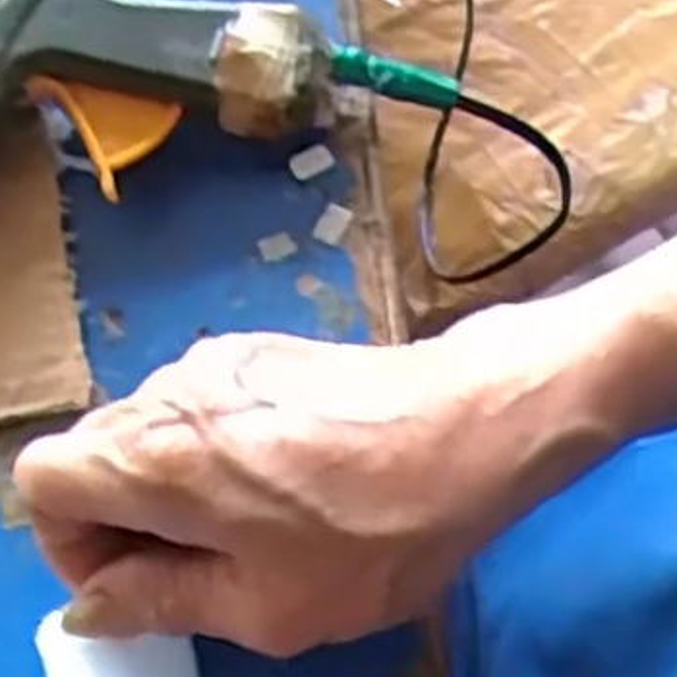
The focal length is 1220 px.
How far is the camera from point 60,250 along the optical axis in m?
0.351

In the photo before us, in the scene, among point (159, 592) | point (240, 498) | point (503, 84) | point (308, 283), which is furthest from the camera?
point (503, 84)

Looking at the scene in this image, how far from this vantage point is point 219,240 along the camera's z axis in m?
0.352

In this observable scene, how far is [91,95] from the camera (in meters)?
0.353

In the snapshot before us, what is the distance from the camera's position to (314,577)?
0.251m

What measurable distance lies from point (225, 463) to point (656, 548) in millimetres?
195

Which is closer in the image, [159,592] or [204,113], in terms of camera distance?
[159,592]

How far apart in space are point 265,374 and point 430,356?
3.8 centimetres

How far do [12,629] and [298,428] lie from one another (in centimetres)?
10.9

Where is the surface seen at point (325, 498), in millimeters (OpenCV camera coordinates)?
(-3, 33, 249)

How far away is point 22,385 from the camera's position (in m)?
0.336

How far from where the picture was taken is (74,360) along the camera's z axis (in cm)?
33.8

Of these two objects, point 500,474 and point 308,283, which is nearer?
point 500,474

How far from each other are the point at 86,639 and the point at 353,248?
0.131 metres

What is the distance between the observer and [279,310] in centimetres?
34.4

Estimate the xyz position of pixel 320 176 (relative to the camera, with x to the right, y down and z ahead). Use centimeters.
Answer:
(-0.5, -4.7, 36.1)

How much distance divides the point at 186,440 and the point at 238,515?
0.064 ft

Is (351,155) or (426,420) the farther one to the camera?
(351,155)

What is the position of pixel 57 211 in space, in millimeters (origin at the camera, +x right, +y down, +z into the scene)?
(-81, -36, 357)

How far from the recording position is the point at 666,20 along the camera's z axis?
62.3 cm

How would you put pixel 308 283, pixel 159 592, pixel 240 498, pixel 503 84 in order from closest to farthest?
1. pixel 240 498
2. pixel 159 592
3. pixel 308 283
4. pixel 503 84

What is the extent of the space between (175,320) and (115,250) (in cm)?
2.7

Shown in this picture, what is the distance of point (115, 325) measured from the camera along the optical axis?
34.6cm
